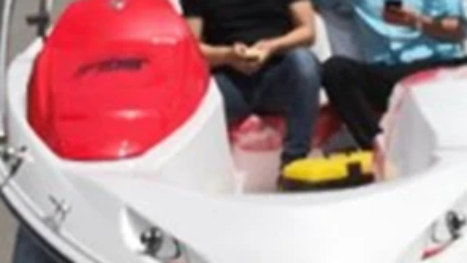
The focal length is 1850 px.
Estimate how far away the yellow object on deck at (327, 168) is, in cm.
677.3
